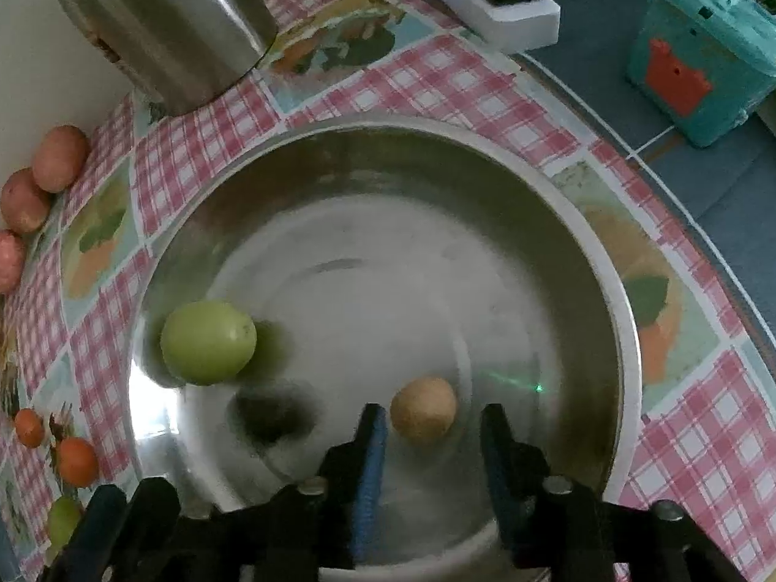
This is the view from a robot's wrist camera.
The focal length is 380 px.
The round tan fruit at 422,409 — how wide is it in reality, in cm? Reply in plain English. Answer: Approximately 2.6 centimetres.
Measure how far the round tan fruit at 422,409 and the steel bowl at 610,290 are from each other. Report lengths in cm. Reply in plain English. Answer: Close to 7.8 centimetres.
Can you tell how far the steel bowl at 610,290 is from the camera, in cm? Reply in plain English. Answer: Around 12.0 centimetres.
